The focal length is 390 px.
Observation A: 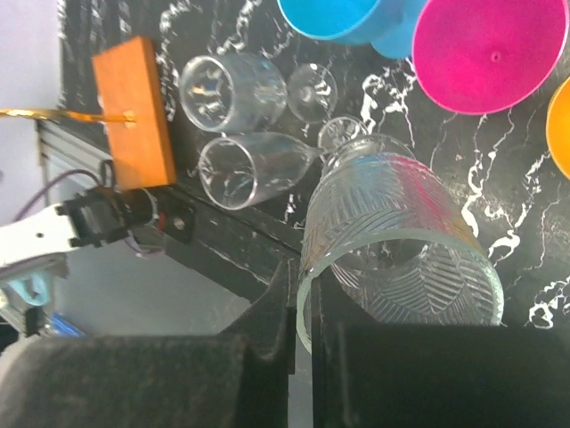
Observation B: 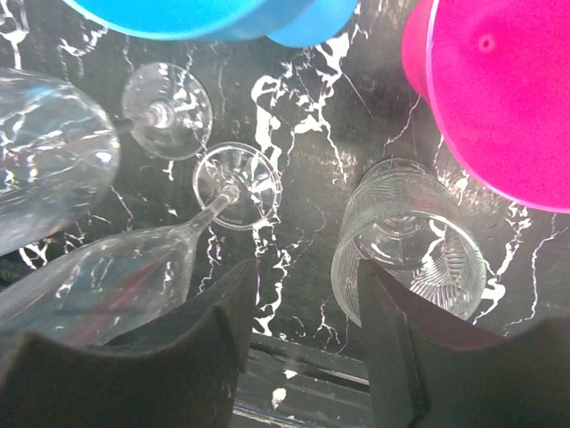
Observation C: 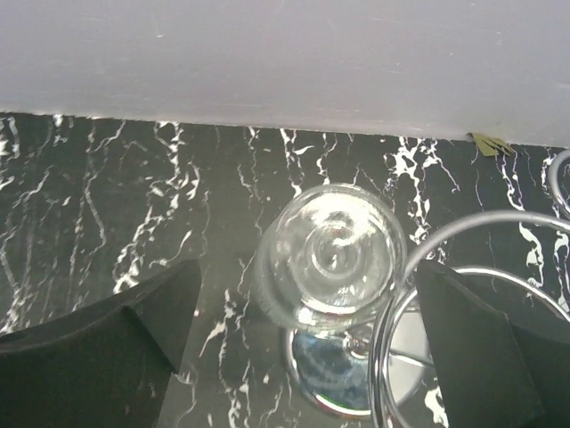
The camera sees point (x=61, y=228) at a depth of 37.5 cm.
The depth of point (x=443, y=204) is 42.7 cm.
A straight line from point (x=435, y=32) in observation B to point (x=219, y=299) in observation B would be 8.2 cm long.
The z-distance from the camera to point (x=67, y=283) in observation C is 36.4 cm.
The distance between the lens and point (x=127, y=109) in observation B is 29.0 cm.
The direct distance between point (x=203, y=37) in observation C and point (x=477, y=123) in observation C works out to 31.1 cm.
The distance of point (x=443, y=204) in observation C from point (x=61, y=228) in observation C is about 39.4 cm.
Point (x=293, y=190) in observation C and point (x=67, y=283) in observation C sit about 23.0 cm from each other.
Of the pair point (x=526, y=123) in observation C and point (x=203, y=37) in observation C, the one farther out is point (x=526, y=123) in observation C.
